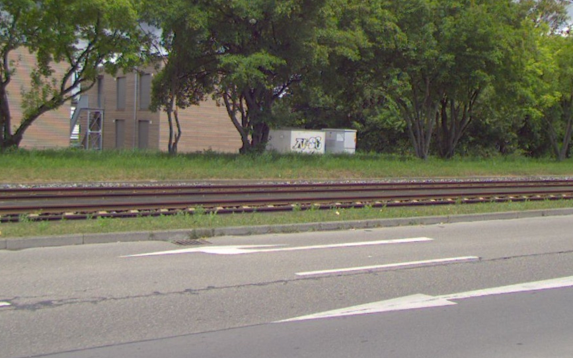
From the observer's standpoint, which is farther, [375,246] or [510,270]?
[375,246]

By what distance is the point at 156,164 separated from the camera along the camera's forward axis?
20054 millimetres

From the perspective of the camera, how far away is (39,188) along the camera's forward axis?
15903 millimetres

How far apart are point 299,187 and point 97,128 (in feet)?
107

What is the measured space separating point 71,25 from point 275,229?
14150mm

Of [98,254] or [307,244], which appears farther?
[307,244]

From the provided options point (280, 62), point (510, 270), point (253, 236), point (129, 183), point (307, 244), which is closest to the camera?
point (510, 270)

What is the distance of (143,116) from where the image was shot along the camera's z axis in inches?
1630

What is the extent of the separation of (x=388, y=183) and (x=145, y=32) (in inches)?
380

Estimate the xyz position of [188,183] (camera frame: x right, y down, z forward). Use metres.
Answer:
(-2.75, 0.11, 18.15)

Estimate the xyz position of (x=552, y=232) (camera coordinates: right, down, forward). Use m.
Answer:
(4.38, 0.84, 10.95)

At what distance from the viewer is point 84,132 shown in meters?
50.8

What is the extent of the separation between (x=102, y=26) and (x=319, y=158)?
9.23 m

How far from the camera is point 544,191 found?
731 inches

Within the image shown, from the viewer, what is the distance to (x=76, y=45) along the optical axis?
2202 centimetres

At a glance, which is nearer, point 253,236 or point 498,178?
point 253,236

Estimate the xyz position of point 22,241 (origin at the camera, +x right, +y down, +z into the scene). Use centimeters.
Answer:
(-346, 78, 847)

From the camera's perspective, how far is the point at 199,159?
21.6 meters

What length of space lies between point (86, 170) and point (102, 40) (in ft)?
20.2

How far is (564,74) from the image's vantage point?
33.0 meters

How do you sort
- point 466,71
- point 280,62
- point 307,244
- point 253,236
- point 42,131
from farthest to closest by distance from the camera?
point 42,131 → point 466,71 → point 280,62 → point 253,236 → point 307,244

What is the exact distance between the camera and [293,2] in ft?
68.5

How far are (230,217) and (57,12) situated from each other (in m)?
12.0
